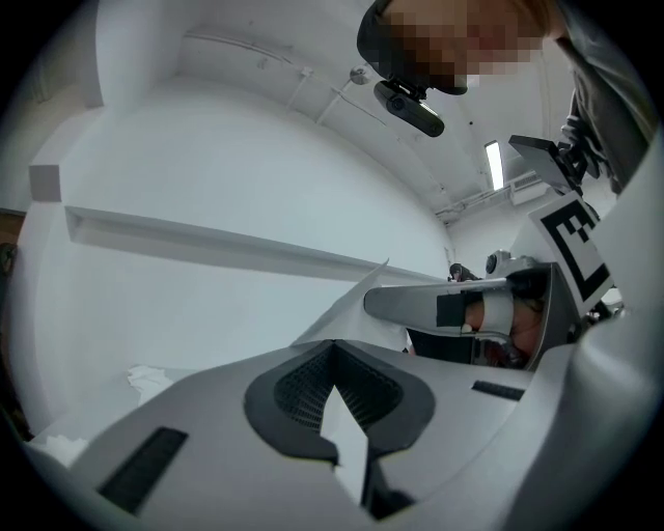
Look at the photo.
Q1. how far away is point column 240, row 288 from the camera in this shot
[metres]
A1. About 0.835 meters from the camera.

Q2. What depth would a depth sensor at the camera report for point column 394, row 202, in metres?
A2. I'd estimate 1.966 meters.

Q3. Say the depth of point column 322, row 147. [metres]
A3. 1.360 meters from the camera.

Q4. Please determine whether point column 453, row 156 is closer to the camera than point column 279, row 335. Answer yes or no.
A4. no

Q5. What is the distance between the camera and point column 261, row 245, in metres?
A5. That's 0.918 meters.

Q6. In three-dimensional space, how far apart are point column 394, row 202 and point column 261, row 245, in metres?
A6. Somewhere around 1.815 meters.

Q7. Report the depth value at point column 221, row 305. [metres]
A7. It's about 0.752 meters away.

